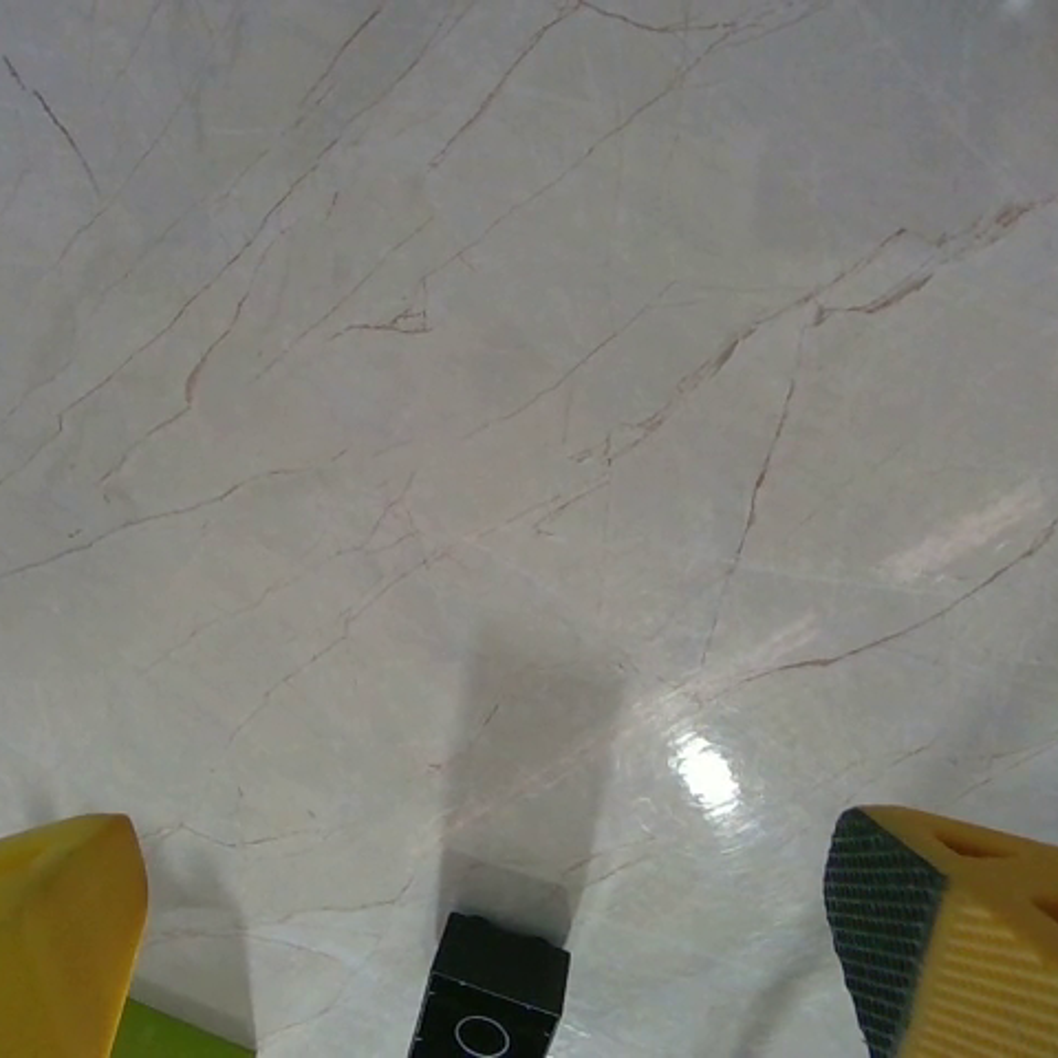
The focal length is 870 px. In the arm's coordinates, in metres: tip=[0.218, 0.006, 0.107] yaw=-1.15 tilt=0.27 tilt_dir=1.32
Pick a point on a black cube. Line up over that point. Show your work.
Black cube: at (494, 992)
Going straight down, the gripper lands at: (580, 563)
Gap right in the picture: about -0.015 m
Gap up in the picture: about -0.100 m
Picture right, in the arm's axes = (cos(yaw), sin(yaw)) = (cos(-1.15), sin(-1.15)) = (0.408, -0.913)
Picture up, in the arm's axes = (-sin(yaw), cos(yaw)) = (0.913, 0.408)
Move = gap right * picture right + gap up * picture up = -0.015 * (0.408, -0.913) + (-0.100) * (0.913, 0.408) = (-0.097, -0.027) m
Goal = tip + move = (0.218, 0.006) + (-0.097, -0.027) = (0.121, -0.021) m
Distance to move = sqrt((-0.097)^2 + (-0.027)^2) = 0.101 m
Lined up to begin with (within 0.02 m)? 0.101 >= 0.02, so no
